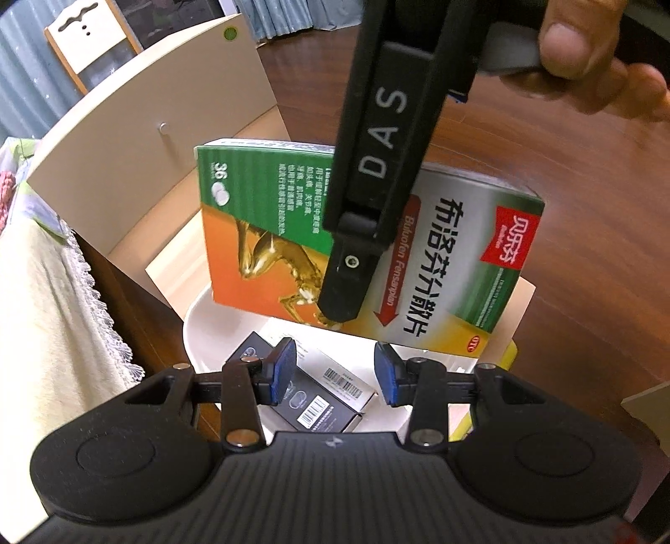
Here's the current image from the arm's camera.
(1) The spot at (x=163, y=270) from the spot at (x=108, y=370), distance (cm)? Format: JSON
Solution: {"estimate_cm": 19.4}
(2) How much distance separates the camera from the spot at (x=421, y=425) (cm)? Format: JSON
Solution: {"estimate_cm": 6.4}
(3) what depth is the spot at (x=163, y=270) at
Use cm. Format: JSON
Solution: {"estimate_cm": 46.2}
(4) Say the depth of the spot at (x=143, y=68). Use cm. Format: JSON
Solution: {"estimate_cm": 30.5}
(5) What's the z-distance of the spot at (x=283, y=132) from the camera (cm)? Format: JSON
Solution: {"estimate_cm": 56.1}
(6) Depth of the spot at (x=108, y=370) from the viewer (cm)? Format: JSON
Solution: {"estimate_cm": 39.0}
